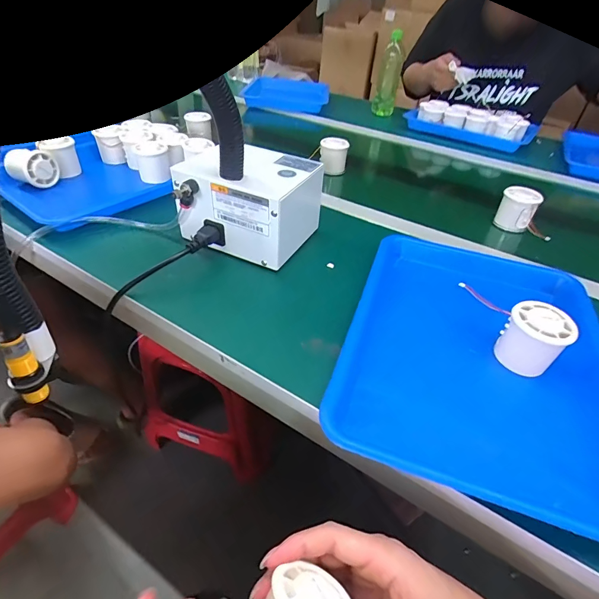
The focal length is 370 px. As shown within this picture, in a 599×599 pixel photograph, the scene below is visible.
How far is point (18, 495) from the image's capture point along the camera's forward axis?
20.93 inches

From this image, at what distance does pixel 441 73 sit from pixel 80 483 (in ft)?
4.832

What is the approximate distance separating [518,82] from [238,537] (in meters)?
1.507

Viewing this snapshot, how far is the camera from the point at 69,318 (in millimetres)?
840

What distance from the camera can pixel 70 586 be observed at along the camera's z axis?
2.808ft

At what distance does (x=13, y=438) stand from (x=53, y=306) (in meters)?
0.349

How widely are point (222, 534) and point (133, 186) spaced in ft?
2.933

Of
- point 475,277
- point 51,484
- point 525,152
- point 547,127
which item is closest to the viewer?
point 475,277

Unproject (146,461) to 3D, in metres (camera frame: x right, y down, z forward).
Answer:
(-0.426, 0.450, 1.025)

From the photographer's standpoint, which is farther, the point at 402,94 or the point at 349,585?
the point at 402,94

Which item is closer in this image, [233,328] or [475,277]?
[233,328]

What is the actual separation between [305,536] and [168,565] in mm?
937

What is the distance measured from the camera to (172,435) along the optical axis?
959 mm

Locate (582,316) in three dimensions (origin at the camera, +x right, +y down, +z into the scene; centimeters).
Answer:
(32.4, 1.9, 42.3)

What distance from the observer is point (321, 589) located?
226 mm

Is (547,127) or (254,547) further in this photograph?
(547,127)

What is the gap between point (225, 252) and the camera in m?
0.503

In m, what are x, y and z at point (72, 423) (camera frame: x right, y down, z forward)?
(-0.601, 0.327, 0.975)

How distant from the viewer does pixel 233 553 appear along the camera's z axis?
0.967 metres

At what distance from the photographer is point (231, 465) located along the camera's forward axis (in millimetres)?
929

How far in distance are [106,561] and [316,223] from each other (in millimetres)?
902

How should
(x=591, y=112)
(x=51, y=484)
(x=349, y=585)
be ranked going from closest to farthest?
(x=349, y=585) < (x=51, y=484) < (x=591, y=112)

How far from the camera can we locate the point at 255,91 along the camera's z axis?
130.4 cm
